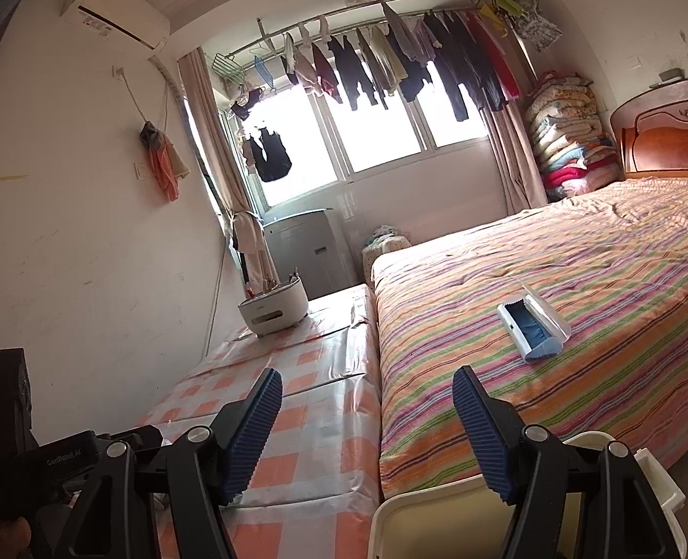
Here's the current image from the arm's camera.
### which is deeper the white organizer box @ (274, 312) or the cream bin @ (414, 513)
The white organizer box

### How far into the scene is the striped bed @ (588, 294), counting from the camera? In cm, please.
37.9 centimeters

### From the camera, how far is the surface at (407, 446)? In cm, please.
29.4 centimeters

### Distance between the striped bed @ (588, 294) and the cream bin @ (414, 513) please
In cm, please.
42.4 centimeters

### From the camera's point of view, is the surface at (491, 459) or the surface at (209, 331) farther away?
The surface at (209, 331)

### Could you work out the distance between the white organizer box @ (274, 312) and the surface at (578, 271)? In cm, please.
79.3 centimeters

